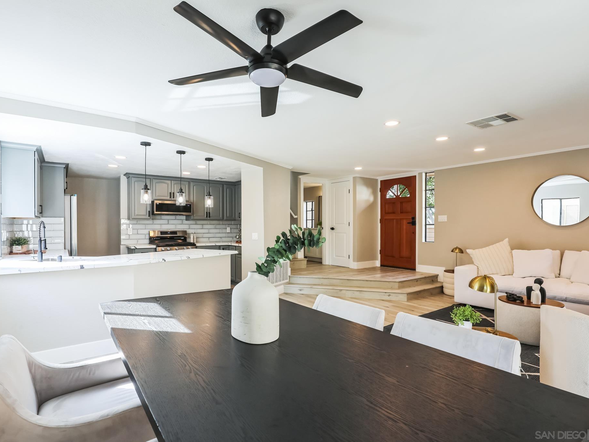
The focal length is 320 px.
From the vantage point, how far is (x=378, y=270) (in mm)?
6972

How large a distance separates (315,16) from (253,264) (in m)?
4.11

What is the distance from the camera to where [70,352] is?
9.70 feet

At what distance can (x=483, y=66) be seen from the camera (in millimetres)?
2316

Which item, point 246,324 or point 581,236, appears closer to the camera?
point 246,324

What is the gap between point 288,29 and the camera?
1841 millimetres

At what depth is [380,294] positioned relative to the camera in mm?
5516

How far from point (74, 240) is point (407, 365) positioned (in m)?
6.35

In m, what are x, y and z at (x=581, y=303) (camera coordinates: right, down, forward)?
(3.30, 0.96, 3.82)

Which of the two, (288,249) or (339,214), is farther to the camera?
(339,214)

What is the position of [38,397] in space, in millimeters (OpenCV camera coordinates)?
(-1121, 768, 1346)

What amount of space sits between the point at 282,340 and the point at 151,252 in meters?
4.96

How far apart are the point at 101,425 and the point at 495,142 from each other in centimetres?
509

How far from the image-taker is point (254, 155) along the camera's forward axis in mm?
5024

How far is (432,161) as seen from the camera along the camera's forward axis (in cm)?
572

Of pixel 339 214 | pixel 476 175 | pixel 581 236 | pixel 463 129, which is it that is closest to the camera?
pixel 463 129

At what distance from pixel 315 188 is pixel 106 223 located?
17.4 ft

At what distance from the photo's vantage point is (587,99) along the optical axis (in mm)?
2973

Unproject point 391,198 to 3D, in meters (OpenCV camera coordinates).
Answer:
(2.23, -0.51, 7.52)

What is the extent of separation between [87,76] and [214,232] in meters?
5.20

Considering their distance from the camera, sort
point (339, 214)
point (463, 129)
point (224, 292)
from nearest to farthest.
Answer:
point (224, 292) < point (463, 129) < point (339, 214)

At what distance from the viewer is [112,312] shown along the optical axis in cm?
167

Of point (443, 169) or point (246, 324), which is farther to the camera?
point (443, 169)
